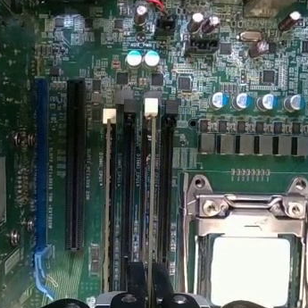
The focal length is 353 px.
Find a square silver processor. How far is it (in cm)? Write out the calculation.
Location: (250, 269)
Edges: (210, 271), (289, 272)
Size in pixels = sqrt((289 - 210)**2 + (272 - 271)**2) = 79 px
True size ~ 4.4 cm
Depth = focal length * true size / size in pixels = 353 * 4.4 / 79 = 19.7 cm
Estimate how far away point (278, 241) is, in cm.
18.9
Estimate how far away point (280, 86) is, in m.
0.191
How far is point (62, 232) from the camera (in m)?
0.194
